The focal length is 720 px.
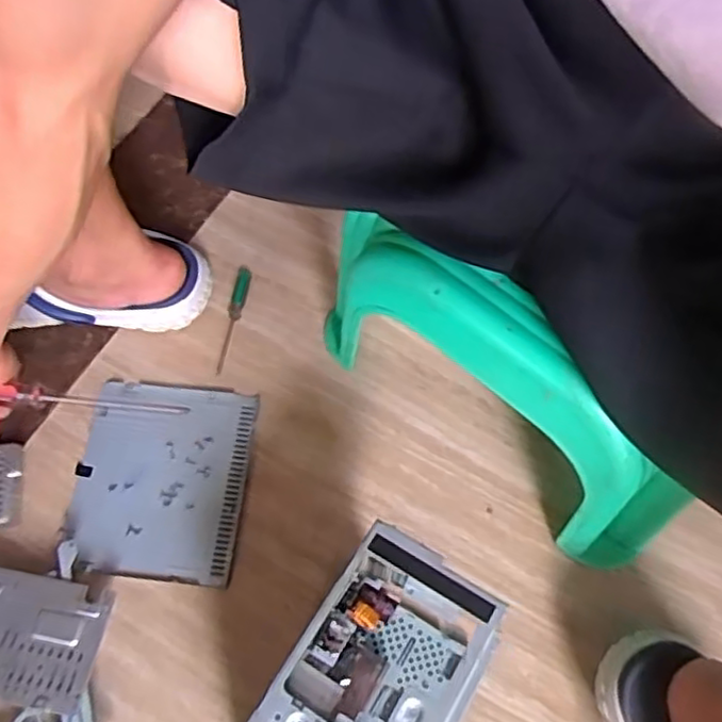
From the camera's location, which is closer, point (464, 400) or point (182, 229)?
point (464, 400)

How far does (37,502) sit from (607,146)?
1.752 ft

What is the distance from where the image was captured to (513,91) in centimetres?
35.2

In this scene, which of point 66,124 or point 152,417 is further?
point 152,417

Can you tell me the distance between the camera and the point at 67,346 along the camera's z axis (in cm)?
69.9

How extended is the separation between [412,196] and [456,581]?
23.4cm

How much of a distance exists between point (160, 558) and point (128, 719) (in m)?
0.12

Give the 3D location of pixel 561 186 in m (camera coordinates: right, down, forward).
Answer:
(0.104, -0.090, 0.371)

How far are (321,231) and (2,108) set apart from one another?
1.449ft

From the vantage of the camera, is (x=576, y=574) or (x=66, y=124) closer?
(x=66, y=124)

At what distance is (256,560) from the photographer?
610mm

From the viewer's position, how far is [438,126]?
1.288 feet

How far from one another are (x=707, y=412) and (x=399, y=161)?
215mm

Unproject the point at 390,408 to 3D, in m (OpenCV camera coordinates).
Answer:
(0.027, 0.044, 0.668)

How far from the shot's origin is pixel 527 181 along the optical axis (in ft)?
1.25

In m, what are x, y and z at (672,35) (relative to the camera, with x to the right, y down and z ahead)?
(0.120, -0.125, 0.277)

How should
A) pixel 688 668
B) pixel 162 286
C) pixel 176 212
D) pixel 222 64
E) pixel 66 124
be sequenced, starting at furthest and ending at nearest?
pixel 176 212 > pixel 162 286 > pixel 688 668 > pixel 222 64 > pixel 66 124

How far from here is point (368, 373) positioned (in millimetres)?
686

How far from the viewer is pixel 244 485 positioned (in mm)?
637

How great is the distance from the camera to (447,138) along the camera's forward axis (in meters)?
0.40

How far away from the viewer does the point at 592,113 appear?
0.34 m

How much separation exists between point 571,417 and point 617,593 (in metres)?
0.23

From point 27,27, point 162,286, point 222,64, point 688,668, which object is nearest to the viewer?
point 27,27
